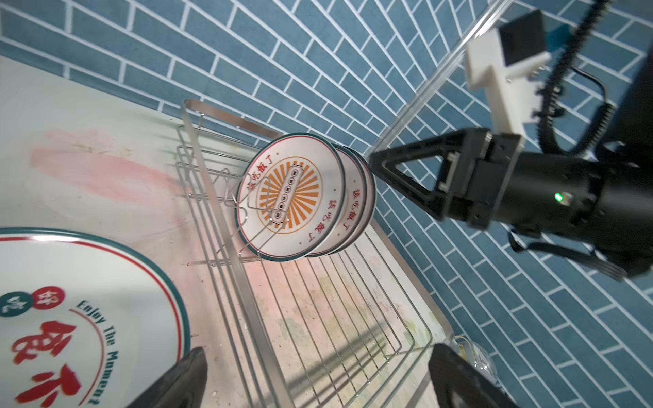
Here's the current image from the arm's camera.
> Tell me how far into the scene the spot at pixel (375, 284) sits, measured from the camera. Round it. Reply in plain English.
The spot at pixel (375, 284) lies at roughly 51 cm from the camera.
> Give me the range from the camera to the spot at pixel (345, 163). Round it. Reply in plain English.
The spot at pixel (345, 163) appears at a camera distance of 37 cm.
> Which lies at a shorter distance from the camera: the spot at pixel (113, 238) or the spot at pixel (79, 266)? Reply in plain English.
Between the spot at pixel (113, 238) and the spot at pixel (79, 266), the one more in the foreground is the spot at pixel (79, 266).
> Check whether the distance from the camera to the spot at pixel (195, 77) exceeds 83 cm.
nope
